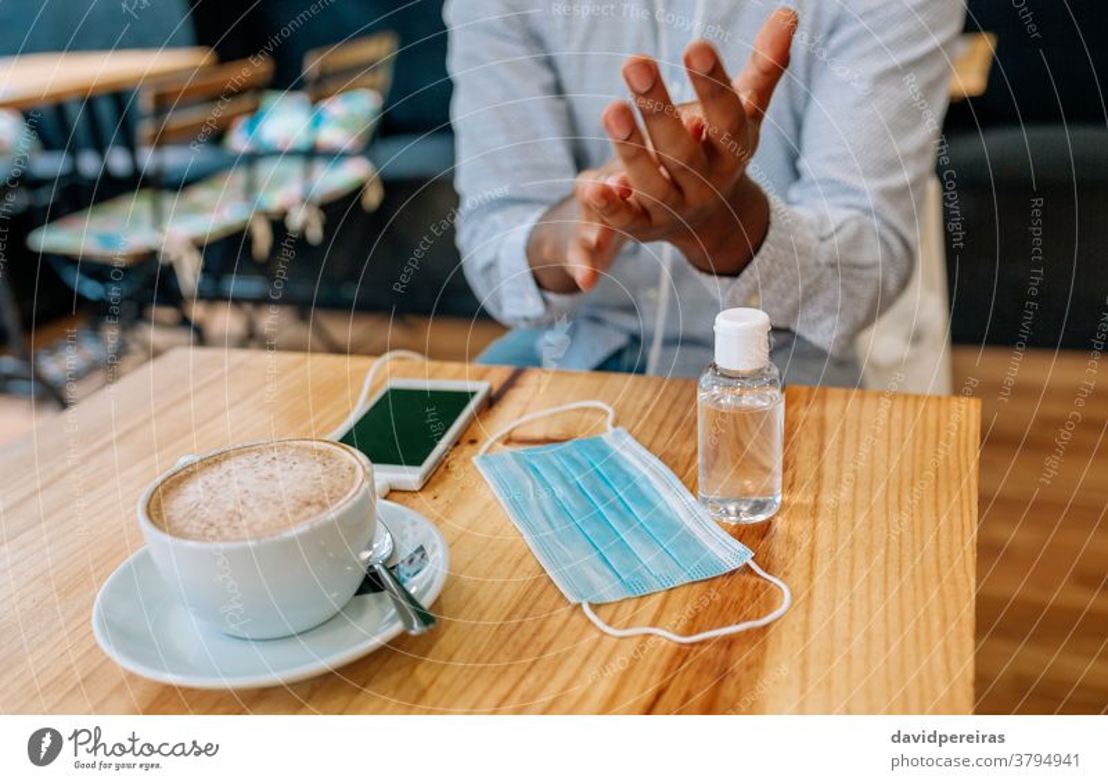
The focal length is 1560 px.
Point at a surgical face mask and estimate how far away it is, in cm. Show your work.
Pixel: (612, 523)
Endpoints: (485, 445), (776, 617)
Size in the image = sqrt((776 - 485)^2 + (617 - 445)^2) = 338 px
True size: about 16.7 cm
Distance from the camera = focal length * true size / size in the image = 1560 * 16.7 / 338 = 77.1 cm
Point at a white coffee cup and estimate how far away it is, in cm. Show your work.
Pixel: (269, 561)
Endpoints: (164, 578), (369, 548)
Size in the image = sqrt((369 - 164)^2 + (578 - 548)^2) = 207 px
True size: about 8.7 cm
Distance from the camera = focal length * true size / size in the image = 1560 * 8.7 / 207 = 65.6 cm
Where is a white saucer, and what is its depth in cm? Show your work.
Pixel: (243, 661)
Endpoints: (104, 650), (439, 589)
Size in the image = sqrt((439 - 104)^2 + (650 - 589)^2) = 341 px
True size: about 14.7 cm
Distance from the camera = focal length * true size / size in the image = 1560 * 14.7 / 341 = 67.2 cm
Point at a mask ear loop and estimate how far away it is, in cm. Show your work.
Pixel: (708, 632)
Endpoints: (597, 627), (791, 602)
Size in the image = sqrt((791 - 597)^2 + (627 - 602)^2) = 196 px
True size: about 8.7 cm
Distance from the camera = focal length * true size / size in the image = 1560 * 8.7 / 196 = 69.2 cm
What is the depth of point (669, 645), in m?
0.674
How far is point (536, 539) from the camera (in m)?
0.752
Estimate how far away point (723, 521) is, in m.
0.762
